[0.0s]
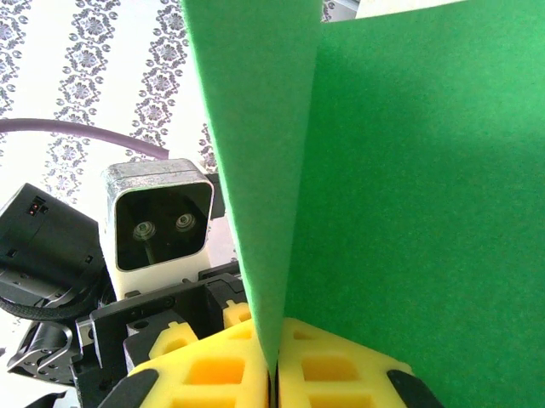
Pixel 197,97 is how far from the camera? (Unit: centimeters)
68.2 cm.

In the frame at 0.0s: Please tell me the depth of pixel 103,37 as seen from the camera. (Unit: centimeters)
61.8 cm.

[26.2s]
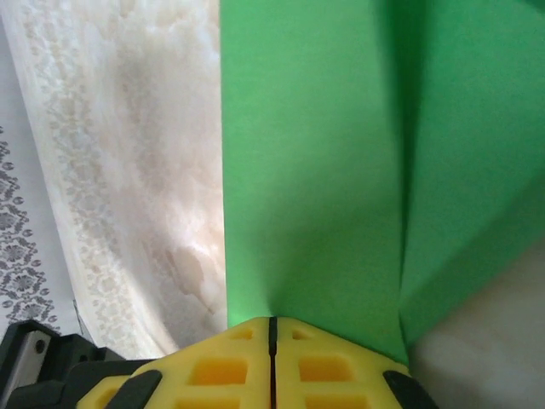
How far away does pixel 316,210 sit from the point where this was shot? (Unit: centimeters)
7.5 cm.

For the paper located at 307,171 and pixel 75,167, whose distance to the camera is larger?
Pixel 75,167.

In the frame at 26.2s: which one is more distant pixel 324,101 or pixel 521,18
Pixel 324,101.

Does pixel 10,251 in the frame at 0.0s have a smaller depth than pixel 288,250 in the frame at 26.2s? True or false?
False.

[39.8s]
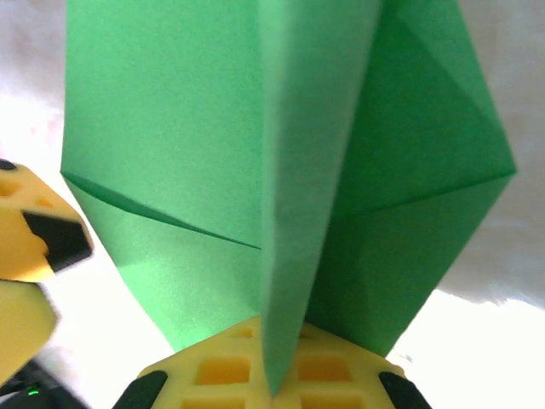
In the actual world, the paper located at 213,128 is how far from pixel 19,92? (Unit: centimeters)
22.0 cm.

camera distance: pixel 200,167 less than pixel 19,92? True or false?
True.

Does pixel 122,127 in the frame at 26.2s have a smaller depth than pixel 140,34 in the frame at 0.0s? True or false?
True.

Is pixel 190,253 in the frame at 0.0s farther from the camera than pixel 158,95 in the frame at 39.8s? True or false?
True.

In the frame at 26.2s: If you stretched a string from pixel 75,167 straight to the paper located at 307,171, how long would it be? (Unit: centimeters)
30.3 cm.

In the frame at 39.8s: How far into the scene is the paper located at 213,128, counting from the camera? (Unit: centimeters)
7.9 cm.

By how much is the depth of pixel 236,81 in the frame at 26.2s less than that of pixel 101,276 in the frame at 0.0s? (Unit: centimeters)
13.3 cm.

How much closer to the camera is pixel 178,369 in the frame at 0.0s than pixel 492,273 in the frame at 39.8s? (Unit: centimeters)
2.9 cm.

